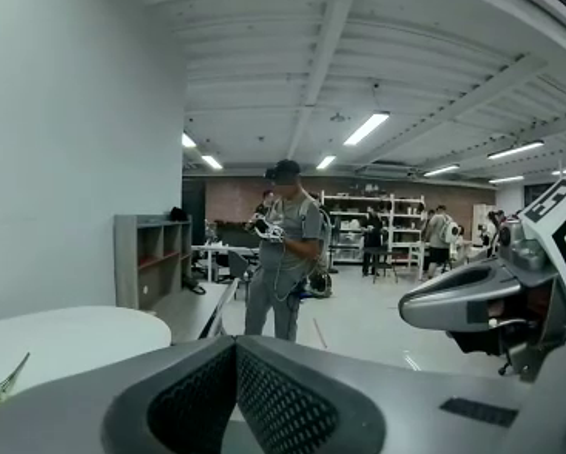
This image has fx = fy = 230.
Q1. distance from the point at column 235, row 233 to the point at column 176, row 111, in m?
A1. The distance is about 2.35m.

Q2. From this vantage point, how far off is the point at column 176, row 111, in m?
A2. Estimated at 1.65m.

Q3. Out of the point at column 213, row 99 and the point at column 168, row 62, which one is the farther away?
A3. That's the point at column 213, row 99.

